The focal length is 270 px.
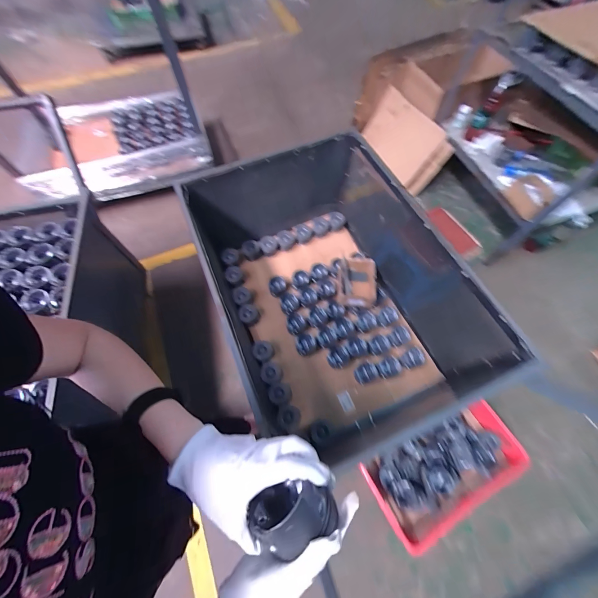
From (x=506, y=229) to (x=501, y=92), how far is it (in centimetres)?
85.7

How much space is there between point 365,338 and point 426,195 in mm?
1361

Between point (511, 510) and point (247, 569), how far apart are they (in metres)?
1.578

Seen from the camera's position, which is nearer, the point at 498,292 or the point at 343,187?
the point at 343,187

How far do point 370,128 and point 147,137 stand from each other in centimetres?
151.3

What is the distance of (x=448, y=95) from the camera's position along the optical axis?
61.64 inches

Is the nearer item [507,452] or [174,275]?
[507,452]

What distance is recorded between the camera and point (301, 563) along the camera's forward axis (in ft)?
0.906

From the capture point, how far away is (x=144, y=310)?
1395mm

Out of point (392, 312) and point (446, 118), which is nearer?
point (392, 312)

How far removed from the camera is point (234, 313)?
1.185 metres

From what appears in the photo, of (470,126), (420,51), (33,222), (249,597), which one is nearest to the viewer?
(249,597)

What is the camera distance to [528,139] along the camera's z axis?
140.5 cm

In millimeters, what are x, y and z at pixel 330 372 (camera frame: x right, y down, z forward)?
(138, 322, 1197)

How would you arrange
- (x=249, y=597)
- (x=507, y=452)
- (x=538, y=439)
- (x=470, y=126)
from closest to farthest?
1. (x=249, y=597)
2. (x=507, y=452)
3. (x=538, y=439)
4. (x=470, y=126)

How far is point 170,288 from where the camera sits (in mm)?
1598

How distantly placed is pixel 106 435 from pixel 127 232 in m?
1.588

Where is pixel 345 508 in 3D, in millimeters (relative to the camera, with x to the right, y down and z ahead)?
(53, 239, 311)

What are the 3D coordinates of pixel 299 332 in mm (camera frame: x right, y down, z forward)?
(3, 150, 1199)

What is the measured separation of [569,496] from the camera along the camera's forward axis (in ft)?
3.931

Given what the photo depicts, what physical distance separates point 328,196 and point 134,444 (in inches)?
52.48

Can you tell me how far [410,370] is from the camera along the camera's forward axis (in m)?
1.169

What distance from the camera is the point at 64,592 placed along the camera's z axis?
0.704 feet
